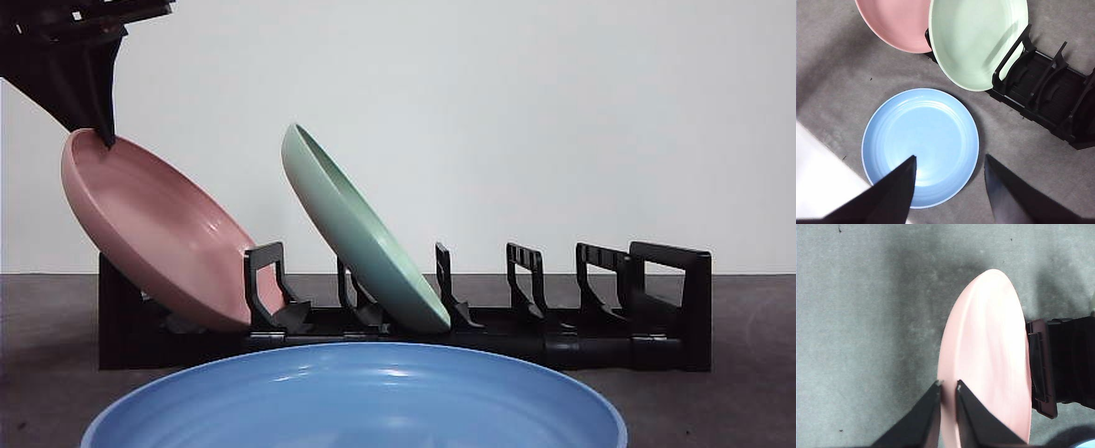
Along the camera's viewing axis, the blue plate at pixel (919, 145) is 0.37m out.
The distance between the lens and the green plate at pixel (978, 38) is 0.36m.
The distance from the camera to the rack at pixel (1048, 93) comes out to 0.36m.
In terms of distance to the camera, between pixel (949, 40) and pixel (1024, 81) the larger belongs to pixel (1024, 81).
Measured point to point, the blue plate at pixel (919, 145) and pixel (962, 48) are 0.18m apart.
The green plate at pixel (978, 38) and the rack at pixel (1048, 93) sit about 0.15m from each other.
